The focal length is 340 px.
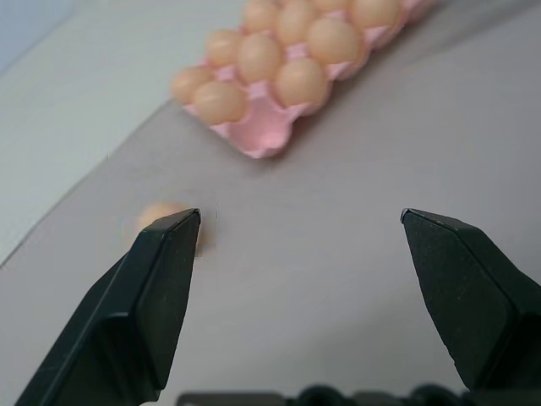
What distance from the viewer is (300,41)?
269 millimetres

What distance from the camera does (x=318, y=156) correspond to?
9.80 inches

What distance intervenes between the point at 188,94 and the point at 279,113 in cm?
8.0

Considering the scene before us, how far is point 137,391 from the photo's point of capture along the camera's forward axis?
0.065 m

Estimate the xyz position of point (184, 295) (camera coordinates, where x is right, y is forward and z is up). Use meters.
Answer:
(-0.022, 0.085, -0.023)

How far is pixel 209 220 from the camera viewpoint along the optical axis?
0.815ft

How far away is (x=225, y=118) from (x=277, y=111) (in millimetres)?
41

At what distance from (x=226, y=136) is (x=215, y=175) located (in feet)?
0.119

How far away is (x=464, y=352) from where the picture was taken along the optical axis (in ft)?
0.238

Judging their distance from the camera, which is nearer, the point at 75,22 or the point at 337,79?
the point at 337,79

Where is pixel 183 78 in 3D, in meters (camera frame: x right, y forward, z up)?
(-0.074, 0.279, 0.107)

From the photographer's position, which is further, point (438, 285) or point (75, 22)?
point (75, 22)

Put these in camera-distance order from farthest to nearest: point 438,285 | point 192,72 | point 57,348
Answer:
point 192,72 → point 438,285 → point 57,348

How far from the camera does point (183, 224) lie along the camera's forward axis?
0.279 feet

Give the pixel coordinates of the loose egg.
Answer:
(161, 213)

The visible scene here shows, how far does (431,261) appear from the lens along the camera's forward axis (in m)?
0.087

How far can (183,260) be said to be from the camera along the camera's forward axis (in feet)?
0.276

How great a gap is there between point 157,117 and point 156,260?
295 mm
